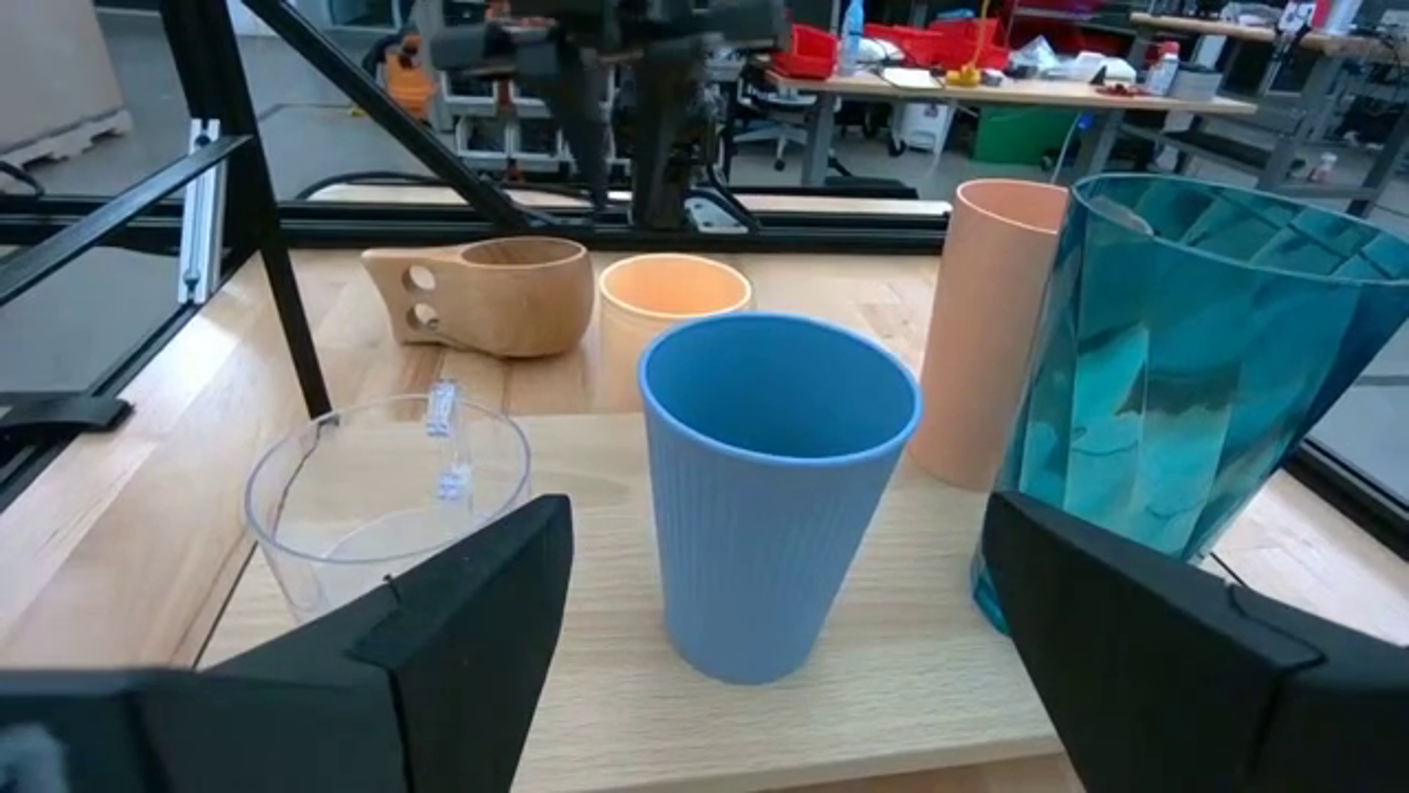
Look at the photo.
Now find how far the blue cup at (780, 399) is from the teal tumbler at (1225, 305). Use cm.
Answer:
Somewhere around 12.9 cm.
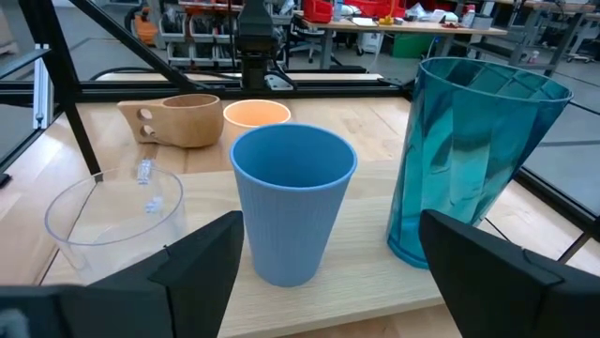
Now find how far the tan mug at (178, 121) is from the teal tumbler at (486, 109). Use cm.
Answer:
Somewhere around 39.4 cm.
